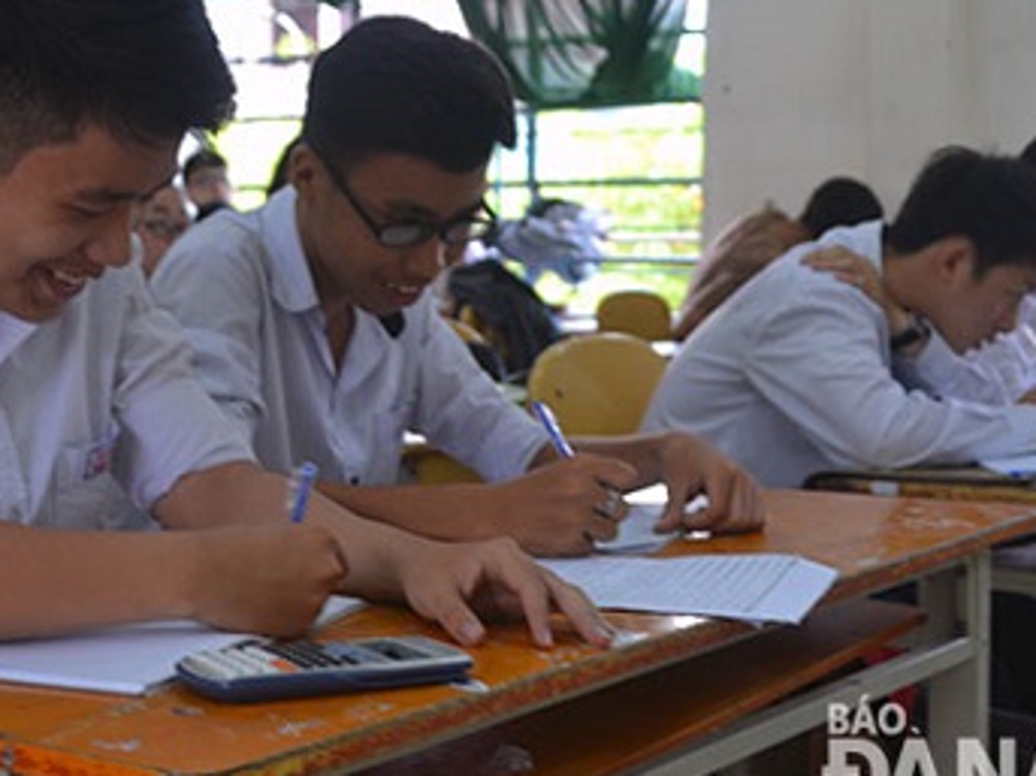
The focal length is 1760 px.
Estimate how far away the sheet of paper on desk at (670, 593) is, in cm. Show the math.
Edge pixels: (553, 573), (838, 575)
Real size ≈ 22.4 cm
Size in pixels = sqrt((838 - 553)^2 + (575 - 573)^2) = 285 px
Distance = focal length * real size / size in pixels = 1760 * 22.4 / 285 = 138.3 cm
